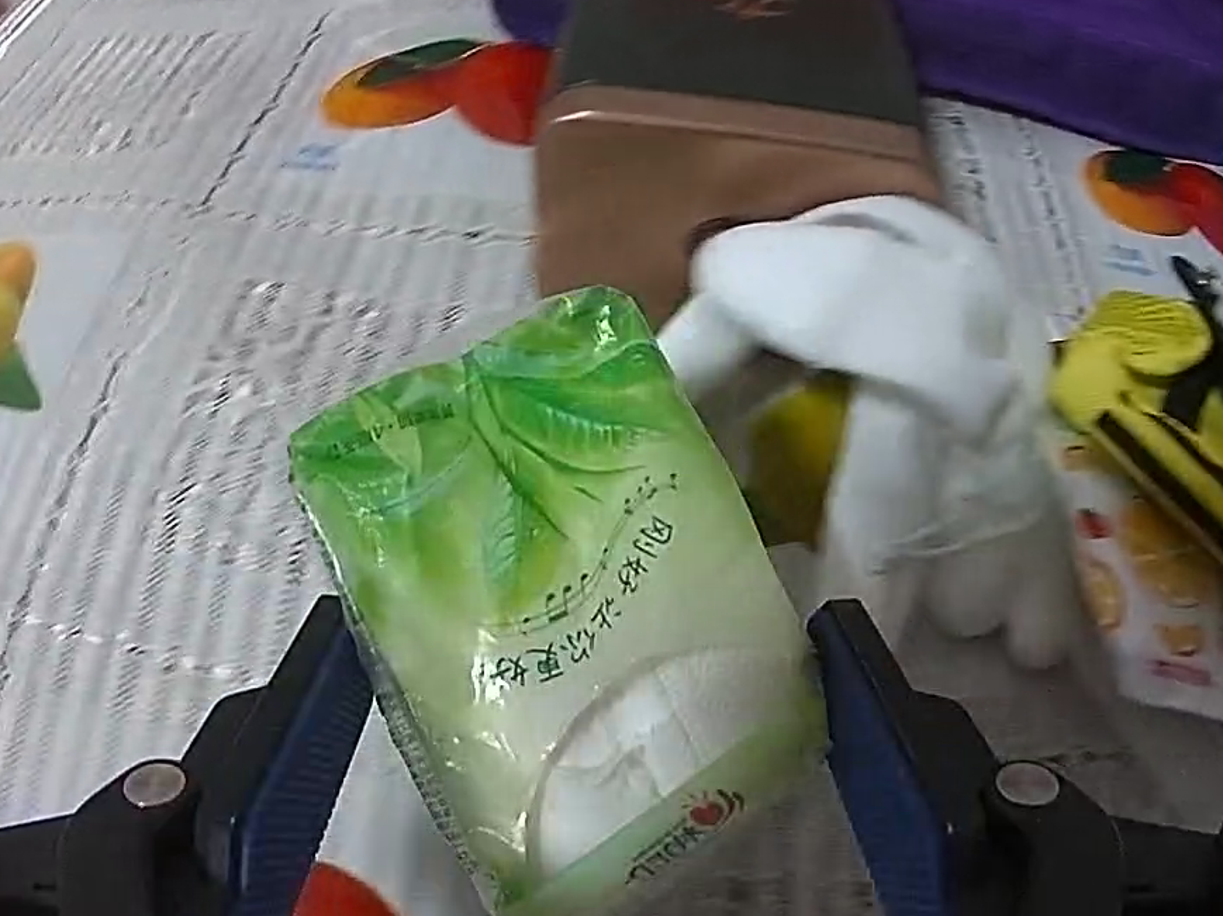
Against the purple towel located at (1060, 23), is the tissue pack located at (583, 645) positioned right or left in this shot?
Left.

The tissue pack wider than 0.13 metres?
No.

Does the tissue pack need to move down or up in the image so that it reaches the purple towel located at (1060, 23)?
Up.

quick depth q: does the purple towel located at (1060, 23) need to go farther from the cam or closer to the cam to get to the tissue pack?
Closer.

